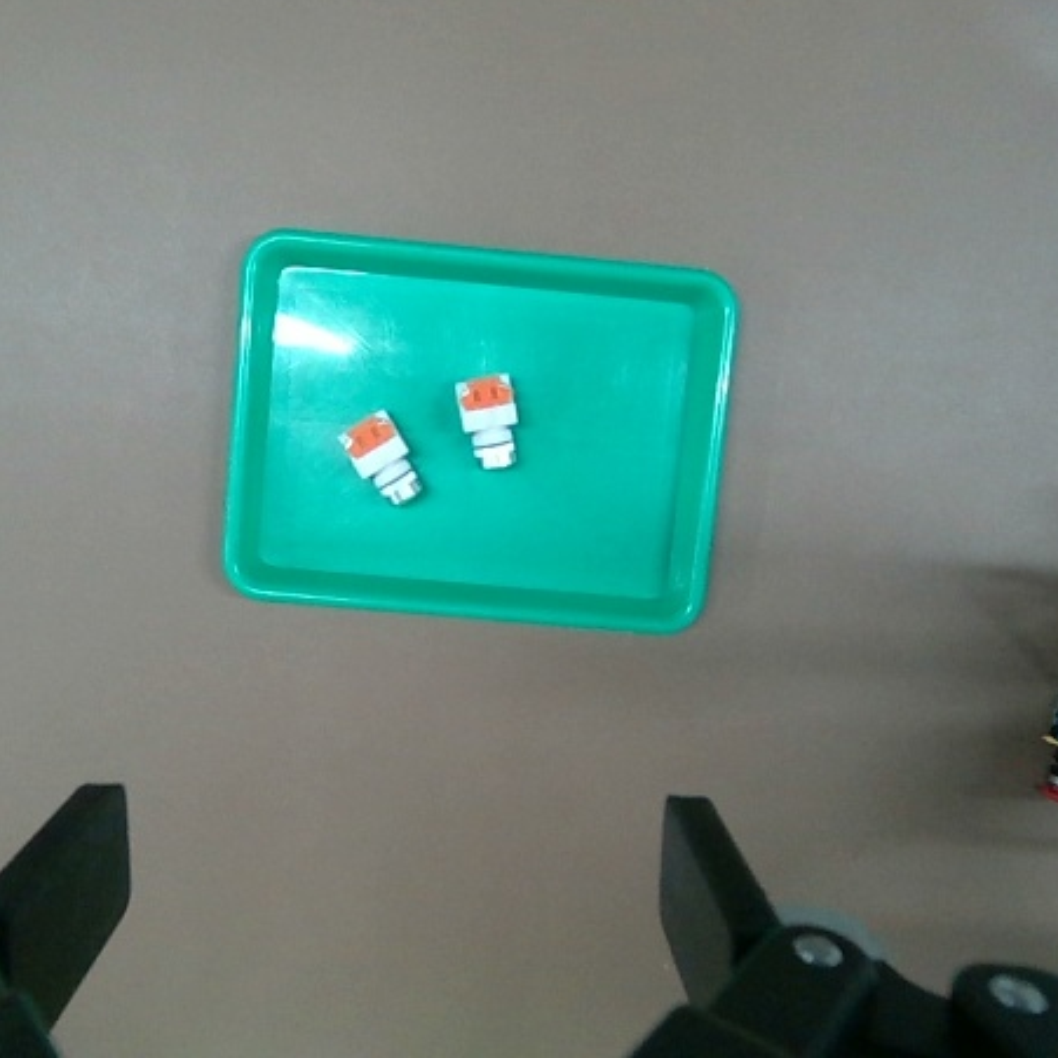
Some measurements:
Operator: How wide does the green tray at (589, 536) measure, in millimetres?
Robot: Approximately 336 mm.
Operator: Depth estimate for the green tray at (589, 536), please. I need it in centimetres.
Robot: Approximately 65.9 cm.
